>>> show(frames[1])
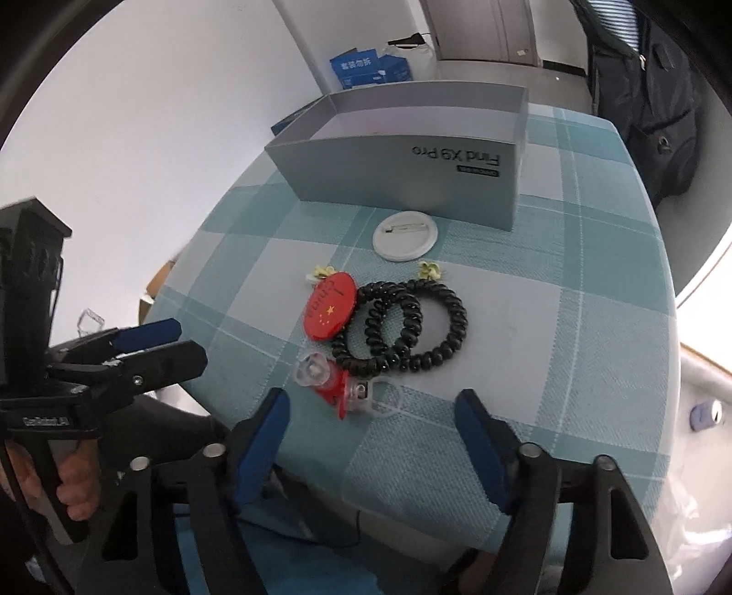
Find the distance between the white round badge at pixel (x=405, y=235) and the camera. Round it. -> 7 inches.
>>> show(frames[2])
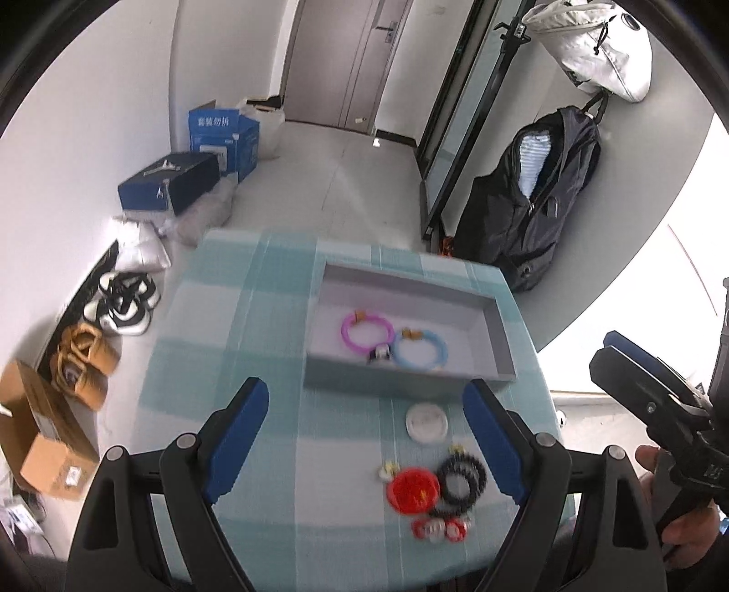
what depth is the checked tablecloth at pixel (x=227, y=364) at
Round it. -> Around 9 inches.
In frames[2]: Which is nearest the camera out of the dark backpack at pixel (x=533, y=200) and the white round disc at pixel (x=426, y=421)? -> The white round disc is closest.
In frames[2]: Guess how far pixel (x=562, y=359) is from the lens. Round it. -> About 21 inches.
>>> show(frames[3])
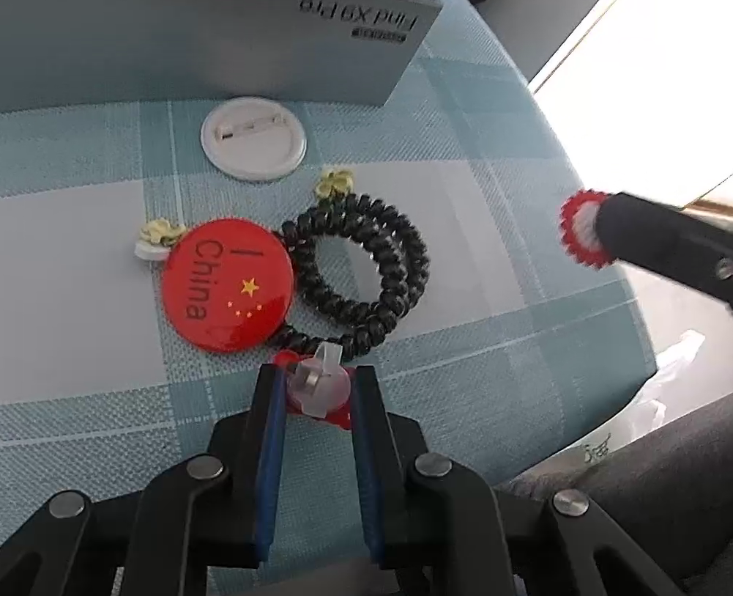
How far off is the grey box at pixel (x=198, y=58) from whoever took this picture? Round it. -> About 6 inches from the camera.
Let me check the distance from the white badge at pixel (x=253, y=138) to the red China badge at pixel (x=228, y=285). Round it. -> It comes to 3 inches.
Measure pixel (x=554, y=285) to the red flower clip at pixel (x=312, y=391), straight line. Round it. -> Roughly 5 inches in a straight line.
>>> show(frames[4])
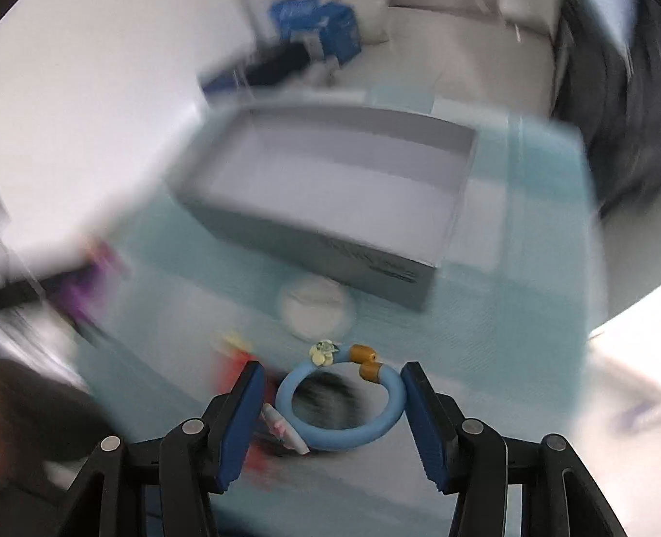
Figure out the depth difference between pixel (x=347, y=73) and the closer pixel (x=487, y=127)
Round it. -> Depth difference is 34 inches.
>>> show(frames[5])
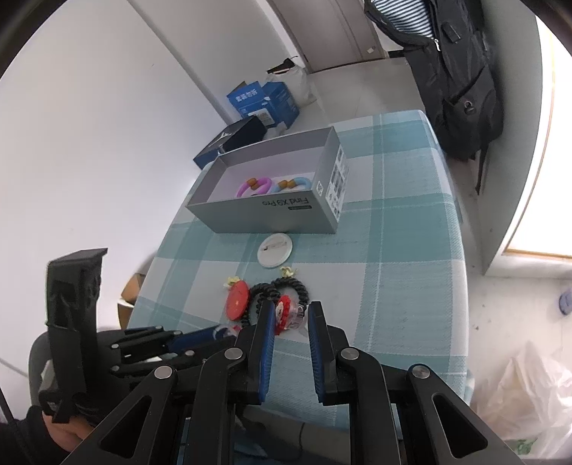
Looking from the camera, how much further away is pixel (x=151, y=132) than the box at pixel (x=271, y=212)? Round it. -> Just about 28 inches.
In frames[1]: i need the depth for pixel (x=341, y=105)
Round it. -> Depth: 8 inches.
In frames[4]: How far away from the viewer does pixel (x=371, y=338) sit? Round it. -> 7 inches or so.
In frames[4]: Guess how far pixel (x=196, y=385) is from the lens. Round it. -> It's 7 inches away.
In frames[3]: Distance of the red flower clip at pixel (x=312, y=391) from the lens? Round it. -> The depth is 5 inches.
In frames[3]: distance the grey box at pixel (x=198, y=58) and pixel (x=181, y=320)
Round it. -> Approximately 4 inches.
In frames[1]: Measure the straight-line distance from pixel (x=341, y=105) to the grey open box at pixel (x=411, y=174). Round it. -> approx 6 inches
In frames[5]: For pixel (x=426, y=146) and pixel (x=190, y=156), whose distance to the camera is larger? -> Pixel (x=190, y=156) is further away.
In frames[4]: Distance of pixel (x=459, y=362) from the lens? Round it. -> Approximately 6 inches.
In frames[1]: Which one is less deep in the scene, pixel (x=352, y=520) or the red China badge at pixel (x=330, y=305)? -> Looks like the red China badge at pixel (x=330, y=305).
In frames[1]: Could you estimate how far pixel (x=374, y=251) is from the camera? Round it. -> That's 7 inches.
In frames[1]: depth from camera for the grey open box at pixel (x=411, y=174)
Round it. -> Looks like 6 inches.
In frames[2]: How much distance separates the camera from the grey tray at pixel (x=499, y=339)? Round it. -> Its depth is about 10 inches.
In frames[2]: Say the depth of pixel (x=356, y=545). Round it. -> 6 inches.
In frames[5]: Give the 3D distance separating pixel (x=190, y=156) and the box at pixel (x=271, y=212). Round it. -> About 44 inches.
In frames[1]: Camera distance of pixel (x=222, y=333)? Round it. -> Maybe 7 inches.
